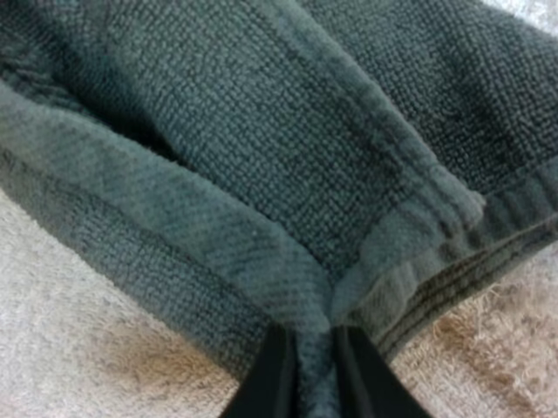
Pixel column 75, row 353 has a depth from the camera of 177 millimetres.
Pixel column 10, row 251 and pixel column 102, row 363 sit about 47 millimetres from each other.
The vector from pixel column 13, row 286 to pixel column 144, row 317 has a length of 44 millimetres.
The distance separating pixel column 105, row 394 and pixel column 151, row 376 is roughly 17 millimetres.
